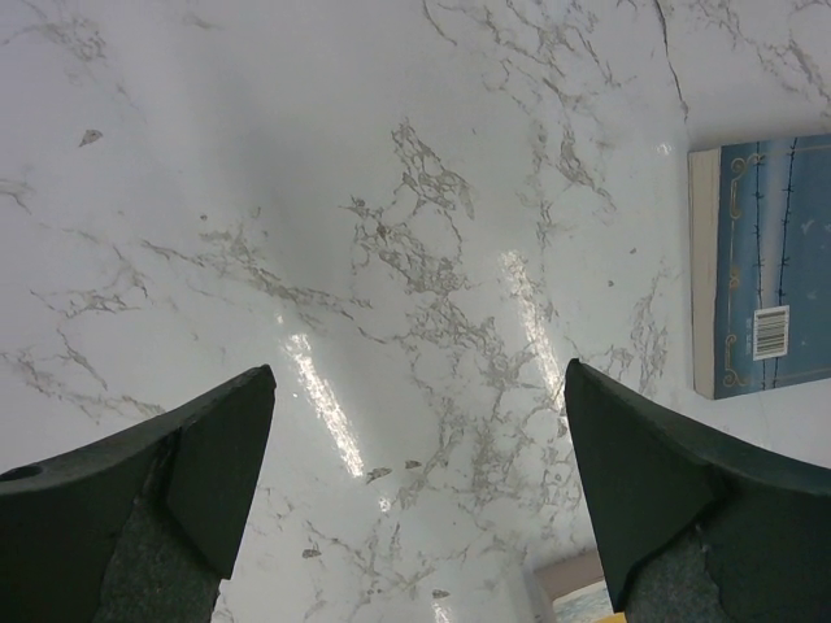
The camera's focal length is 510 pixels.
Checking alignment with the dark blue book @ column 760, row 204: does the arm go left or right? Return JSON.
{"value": "right"}
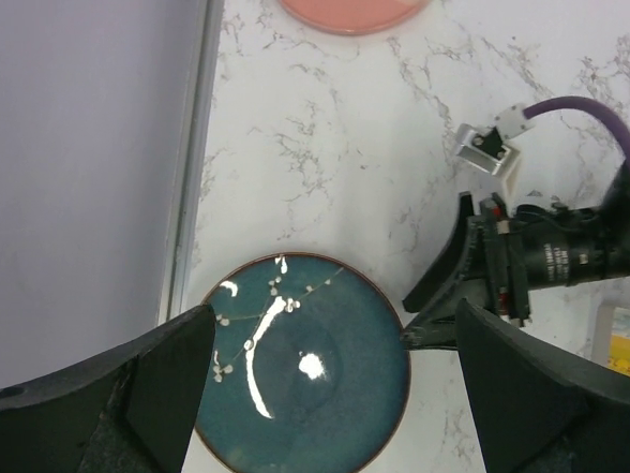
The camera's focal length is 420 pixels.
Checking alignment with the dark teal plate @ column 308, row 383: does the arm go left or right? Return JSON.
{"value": "left"}
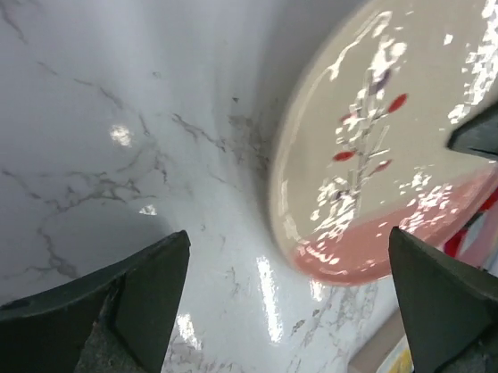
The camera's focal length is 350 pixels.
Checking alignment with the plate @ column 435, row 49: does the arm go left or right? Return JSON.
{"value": "right"}
